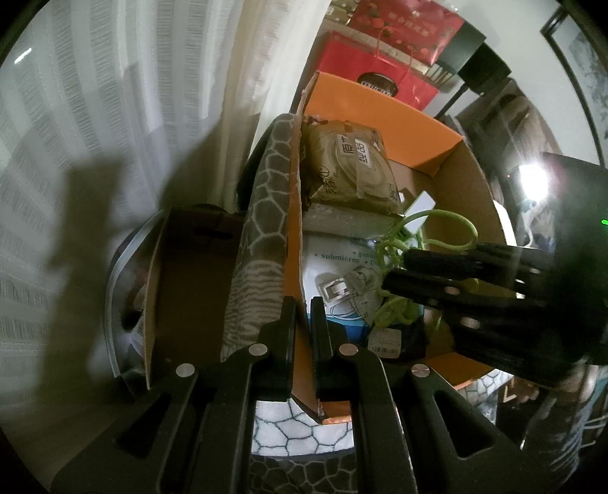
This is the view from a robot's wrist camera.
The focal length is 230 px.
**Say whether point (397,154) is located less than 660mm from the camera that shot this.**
Yes.

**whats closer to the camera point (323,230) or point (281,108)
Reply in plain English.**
That's point (323,230).

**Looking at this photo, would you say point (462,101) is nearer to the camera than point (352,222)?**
No.

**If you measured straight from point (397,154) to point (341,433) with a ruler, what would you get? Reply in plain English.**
About 352mm, straight-line.

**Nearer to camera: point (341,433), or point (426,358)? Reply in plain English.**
Point (341,433), it seems.

